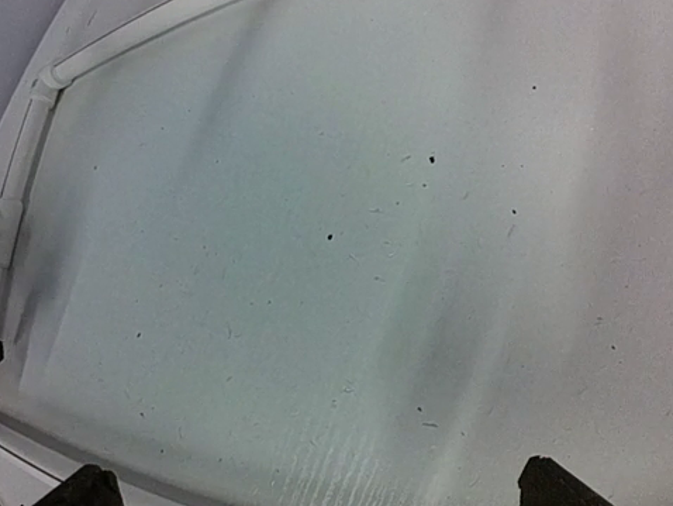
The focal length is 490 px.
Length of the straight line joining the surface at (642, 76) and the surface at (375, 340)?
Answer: 7 inches
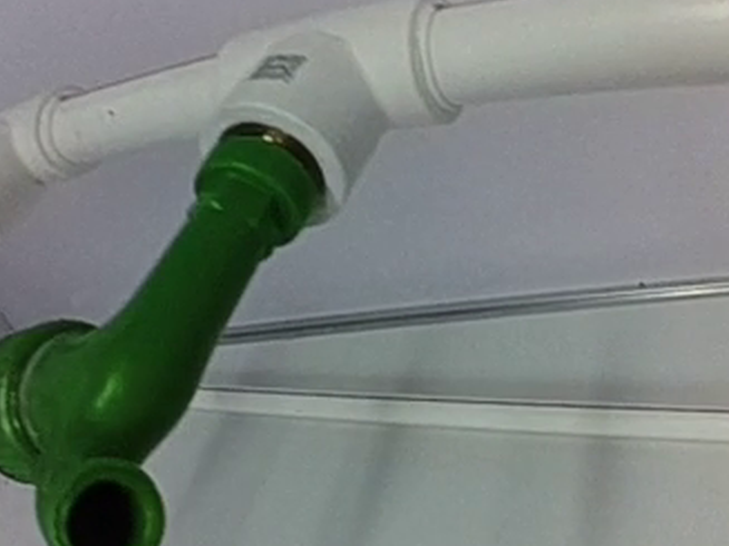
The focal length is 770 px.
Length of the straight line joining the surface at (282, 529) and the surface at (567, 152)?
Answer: 15 inches
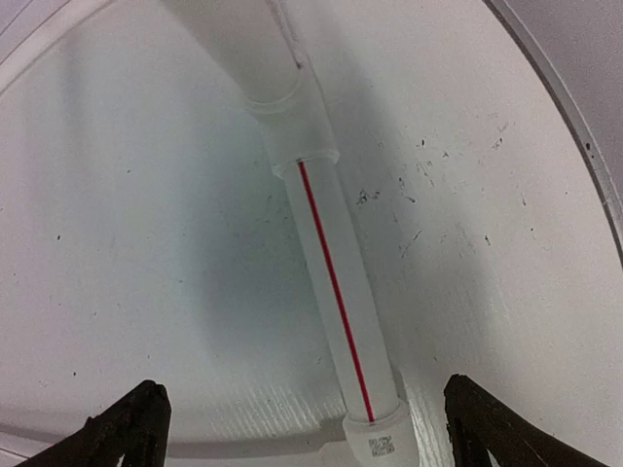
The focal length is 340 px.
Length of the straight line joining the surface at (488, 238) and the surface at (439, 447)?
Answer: 5 inches
